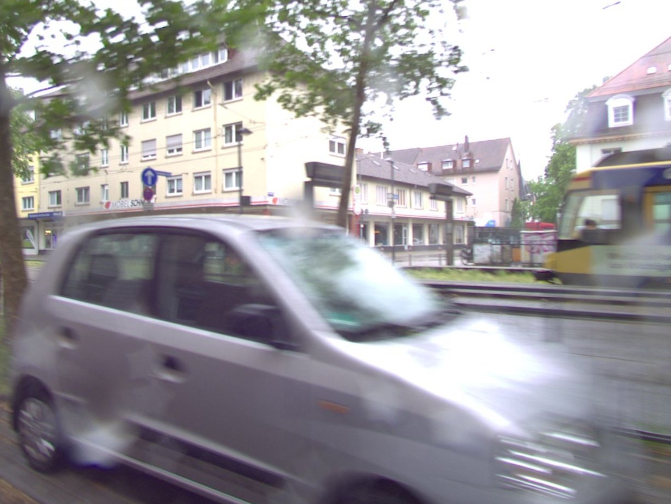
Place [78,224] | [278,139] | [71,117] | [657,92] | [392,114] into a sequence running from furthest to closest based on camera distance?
[657,92]
[278,139]
[392,114]
[71,117]
[78,224]

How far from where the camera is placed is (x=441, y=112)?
13.3 m

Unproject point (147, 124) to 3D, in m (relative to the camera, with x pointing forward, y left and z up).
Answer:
(37.56, 13.61, 9.00)

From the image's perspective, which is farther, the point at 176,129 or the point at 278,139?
the point at 176,129

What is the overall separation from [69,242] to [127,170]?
3883cm

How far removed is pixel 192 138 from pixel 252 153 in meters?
5.61

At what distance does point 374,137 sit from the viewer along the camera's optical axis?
46.5 feet

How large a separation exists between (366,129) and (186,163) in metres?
24.1

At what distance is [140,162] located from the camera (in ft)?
125

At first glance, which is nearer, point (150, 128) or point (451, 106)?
point (451, 106)

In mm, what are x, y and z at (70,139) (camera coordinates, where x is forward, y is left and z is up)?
(6689, 3472, 1436)

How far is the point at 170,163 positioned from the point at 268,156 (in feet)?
28.5

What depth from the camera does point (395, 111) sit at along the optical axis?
13730 mm

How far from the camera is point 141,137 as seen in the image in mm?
38012

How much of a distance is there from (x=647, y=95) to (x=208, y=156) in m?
35.0

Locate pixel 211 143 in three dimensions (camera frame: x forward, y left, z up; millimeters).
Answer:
(34229, 8018, 6853)

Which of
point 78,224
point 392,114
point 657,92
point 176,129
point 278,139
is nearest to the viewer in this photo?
point 78,224

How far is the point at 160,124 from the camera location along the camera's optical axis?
36.9 meters

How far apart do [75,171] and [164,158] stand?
31.2 m

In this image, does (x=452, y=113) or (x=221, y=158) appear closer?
(x=452, y=113)

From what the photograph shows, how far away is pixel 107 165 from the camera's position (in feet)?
133

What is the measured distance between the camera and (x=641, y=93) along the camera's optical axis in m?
46.0

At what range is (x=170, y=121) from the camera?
3629 centimetres
